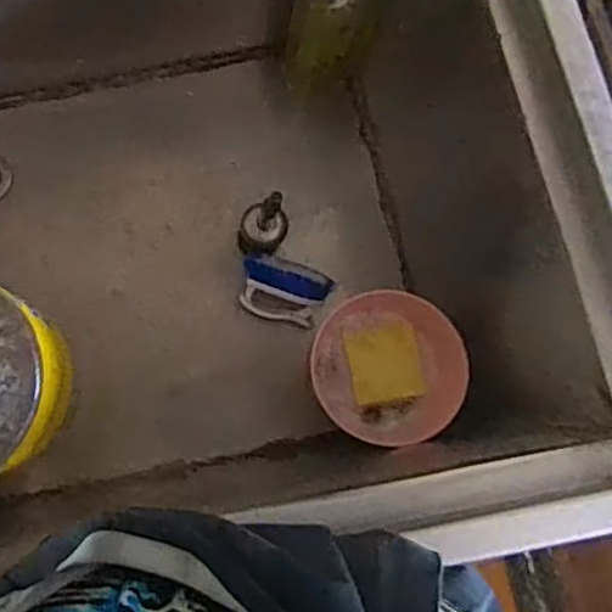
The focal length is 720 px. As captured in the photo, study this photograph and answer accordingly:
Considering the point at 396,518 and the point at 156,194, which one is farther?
the point at 156,194

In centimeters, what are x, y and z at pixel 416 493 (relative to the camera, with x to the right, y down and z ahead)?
(7.1, 12.6, 53.3)

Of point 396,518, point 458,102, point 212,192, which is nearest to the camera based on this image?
point 396,518

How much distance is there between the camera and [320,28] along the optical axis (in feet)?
2.889

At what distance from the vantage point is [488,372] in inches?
34.97

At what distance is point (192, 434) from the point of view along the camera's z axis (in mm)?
906

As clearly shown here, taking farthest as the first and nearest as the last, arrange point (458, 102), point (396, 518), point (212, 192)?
point (212, 192)
point (458, 102)
point (396, 518)

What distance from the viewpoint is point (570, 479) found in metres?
0.544

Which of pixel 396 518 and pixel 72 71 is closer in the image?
pixel 396 518

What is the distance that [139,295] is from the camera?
0.893 meters

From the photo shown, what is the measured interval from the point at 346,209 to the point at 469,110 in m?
0.210

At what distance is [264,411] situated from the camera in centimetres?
92.6

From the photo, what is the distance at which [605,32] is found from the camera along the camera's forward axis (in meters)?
0.829

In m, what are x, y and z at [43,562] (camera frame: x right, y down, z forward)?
(-0.103, 0.100, 0.281)

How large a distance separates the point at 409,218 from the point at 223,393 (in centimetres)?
32.5

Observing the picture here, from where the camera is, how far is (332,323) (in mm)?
807

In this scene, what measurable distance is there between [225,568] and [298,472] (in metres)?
0.612

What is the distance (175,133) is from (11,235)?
256 millimetres

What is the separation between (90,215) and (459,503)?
58.8cm

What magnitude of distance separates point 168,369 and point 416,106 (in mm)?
443

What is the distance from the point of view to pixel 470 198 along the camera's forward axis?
0.879 meters

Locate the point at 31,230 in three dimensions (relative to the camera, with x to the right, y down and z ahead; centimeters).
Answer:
(-36.1, -9.8, 89.8)
